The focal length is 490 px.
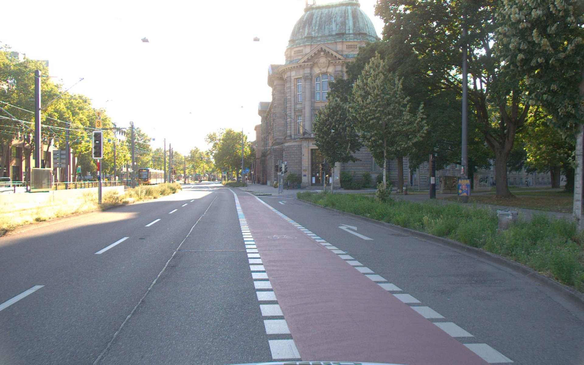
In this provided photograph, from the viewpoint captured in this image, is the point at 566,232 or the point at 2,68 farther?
the point at 2,68

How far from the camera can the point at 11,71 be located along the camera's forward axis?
71.0m

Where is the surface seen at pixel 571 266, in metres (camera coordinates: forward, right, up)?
(7.14, 3.99, -1.21)

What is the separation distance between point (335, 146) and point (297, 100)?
36254mm

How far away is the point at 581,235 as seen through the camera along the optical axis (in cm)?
1030

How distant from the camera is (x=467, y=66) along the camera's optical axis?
28923 mm

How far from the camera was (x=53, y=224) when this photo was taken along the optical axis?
50.8 feet

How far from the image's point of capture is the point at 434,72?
89.9 feet

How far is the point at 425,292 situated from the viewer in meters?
6.89

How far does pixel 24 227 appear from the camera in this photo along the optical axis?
13558mm

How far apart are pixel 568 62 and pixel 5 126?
76677 mm

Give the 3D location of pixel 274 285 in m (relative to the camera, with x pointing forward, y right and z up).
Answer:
(7.01, -0.31, -1.44)

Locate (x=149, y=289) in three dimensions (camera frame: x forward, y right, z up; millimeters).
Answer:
(6705, -2012, -1432)

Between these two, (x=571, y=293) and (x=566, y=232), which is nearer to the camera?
(x=571, y=293)

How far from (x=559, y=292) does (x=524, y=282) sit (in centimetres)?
68

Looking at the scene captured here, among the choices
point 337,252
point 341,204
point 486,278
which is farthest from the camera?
point 341,204

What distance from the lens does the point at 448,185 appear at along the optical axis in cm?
4103

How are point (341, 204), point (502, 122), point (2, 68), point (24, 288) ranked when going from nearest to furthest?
point (24, 288) < point (341, 204) < point (502, 122) < point (2, 68)

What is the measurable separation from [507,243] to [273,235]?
5.89m

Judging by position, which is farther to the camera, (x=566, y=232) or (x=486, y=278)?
(x=566, y=232)

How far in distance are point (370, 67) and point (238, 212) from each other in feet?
30.5

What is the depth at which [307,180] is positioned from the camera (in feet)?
228

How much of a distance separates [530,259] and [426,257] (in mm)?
1960
